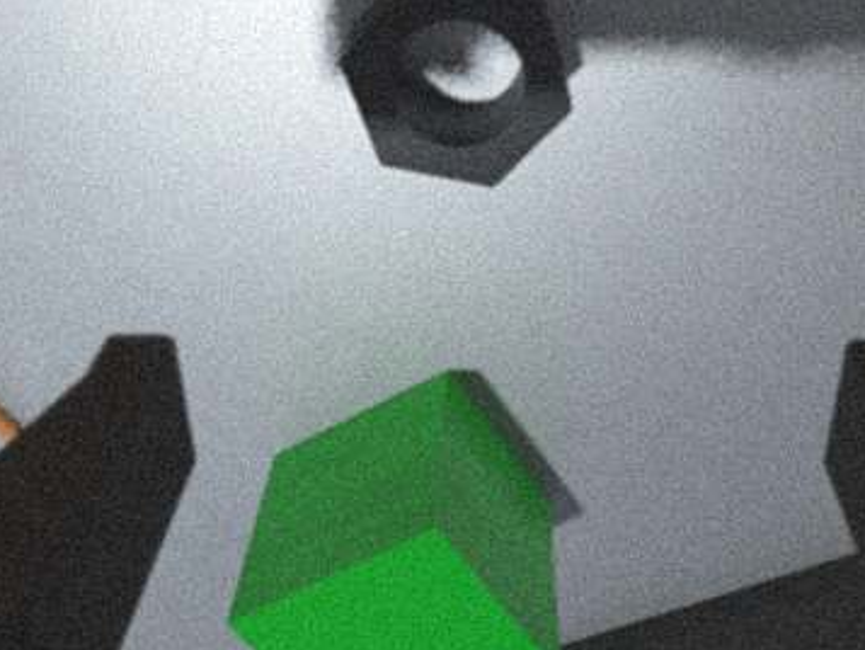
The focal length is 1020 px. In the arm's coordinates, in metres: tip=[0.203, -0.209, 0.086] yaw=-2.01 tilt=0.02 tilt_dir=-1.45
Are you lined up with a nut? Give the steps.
Nut: at (437, 124)
Where the gripper would land: (503, 50)
Gap right in the picture: about -0.013 m
Gap up in the picture: about -0.012 m
Picture right, in the arm's axes = (cos(yaw), sin(yaw)) = (cos(-2.01), sin(-2.01)) = (-0.425, -0.905)
Picture up, in the arm's axes = (-sin(yaw), cos(yaw)) = (0.905, -0.425)
Move = gap right * picture right + gap up * picture up = -0.013 * (-0.425, -0.905) + (-0.012) * (0.905, -0.425) = (-0.005, 0.017) m
Goal = tip + move = (0.203, -0.209) + (-0.005, 0.017) = (0.198, -0.192) m
Distance to move = sqrt((-0.005)^2 + 0.017^2) = 0.018 m
Lined up (within 0.02 m)? 0.018 < 0.02, so yes
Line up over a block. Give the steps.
Block: at (401, 571)
Where the gripper would land: (503, 50)
Gap right in the picture: about -0.021 m
Gap up in the picture: about -0.090 m
Picture right, in the arm's axes = (cos(yaw), sin(yaw)) = (cos(-2.01), sin(-2.01)) = (-0.425, -0.905)
Picture up, in the arm's axes = (-sin(yaw), cos(yaw)) = (0.905, -0.425)
Move = gap right * picture right + gap up * picture up = -0.021 * (-0.425, -0.905) + (-0.090) * (0.905, -0.425) = (-0.073, 0.057) m
Goal = tip + move = (0.203, -0.209) + (-0.073, 0.057) = (0.130, -0.152) m
Distance to move = sqrt((-0.073)^2 + 0.057^2) = 0.093 m
Lined up before the move (within 0.02 m)? 0.093 >= 0.02, so no
